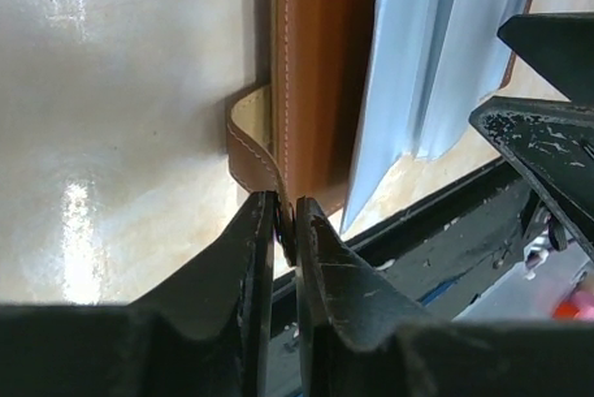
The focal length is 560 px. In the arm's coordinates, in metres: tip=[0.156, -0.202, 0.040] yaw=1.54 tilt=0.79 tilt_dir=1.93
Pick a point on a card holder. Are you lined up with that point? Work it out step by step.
Card holder: pixel (293, 121)
Going straight down, the gripper lands at: (217, 165)
Gap right in the image ≈ 0.024 m
Gap up in the image ≈ 0.008 m
Image right, in the arm's axes = (cos(yaw), sin(yaw)) = (cos(1.54), sin(1.54)) = (0.031, 1.000)
Image up, in the arm's axes = (-sin(yaw), cos(yaw)) = (-1.000, 0.031)
Move = gap right × image right + gap up × image up = 0.024 × (0.031, 1.000) + 0.008 × (-1.000, 0.031) = (-0.007, 0.024) m
Target = tip + move = (0.156, -0.202) + (-0.007, 0.024) = (0.149, -0.178) m
Distance to move = √((-0.007)² + 0.024²) = 0.025 m
Lined up (within 0.02 m)? 0.025 ≥ 0.02, so no
